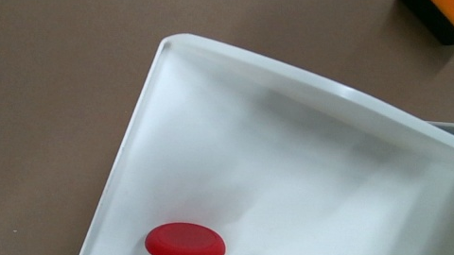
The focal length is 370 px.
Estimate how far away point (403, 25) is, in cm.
35.0
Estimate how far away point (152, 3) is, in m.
0.311
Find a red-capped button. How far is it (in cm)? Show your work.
Position in the image: (185, 246)
Edges: (146, 247), (224, 247)
Apparent size = 224 - 146 = 78 px
Physical size ≈ 3.6 cm
Depth = focal length * physical size / apparent size = 370 * 3.6 / 78 = 17.1 cm
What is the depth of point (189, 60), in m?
0.172
